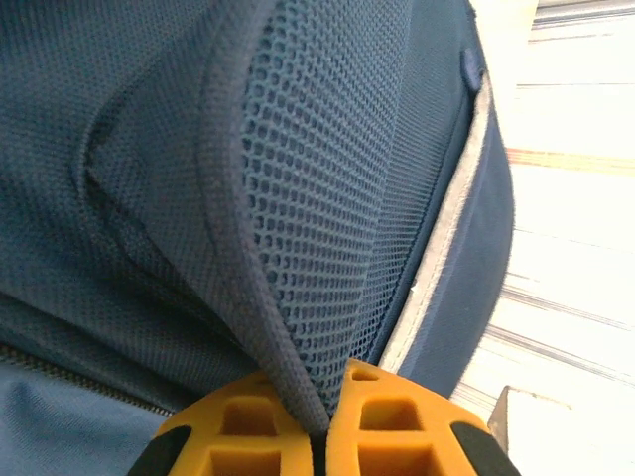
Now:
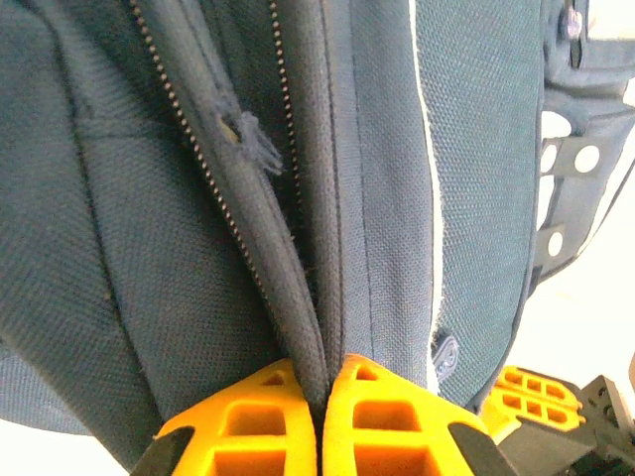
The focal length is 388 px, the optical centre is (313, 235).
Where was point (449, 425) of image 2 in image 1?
on the gripper
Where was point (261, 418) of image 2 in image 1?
moved
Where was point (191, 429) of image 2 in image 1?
on the gripper
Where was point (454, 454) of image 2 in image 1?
on the gripper
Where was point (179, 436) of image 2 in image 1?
on the gripper
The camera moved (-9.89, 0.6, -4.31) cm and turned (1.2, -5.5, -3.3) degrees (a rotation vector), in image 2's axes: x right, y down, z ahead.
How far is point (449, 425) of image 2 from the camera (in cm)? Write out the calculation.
Same point in image 1: it moves with the camera, so can't triangulate
Depth ≈ 6.2 cm
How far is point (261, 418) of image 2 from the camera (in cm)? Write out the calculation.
Same point in image 1: it moved, so can't triangulate
Depth ≈ 7.2 cm
